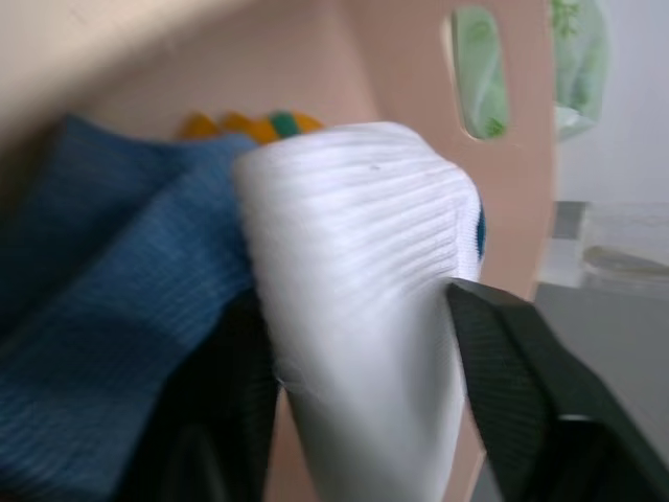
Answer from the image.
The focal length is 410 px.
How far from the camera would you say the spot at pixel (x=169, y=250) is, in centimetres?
Around 8.3 centimetres
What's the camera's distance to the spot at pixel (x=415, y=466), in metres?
Around 0.082 metres
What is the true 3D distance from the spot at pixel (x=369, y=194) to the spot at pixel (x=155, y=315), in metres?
Around 0.049 metres
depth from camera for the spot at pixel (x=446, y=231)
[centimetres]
Around 10.1 centimetres
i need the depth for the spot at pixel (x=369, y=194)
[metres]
Around 0.079 metres
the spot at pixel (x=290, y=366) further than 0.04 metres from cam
Yes
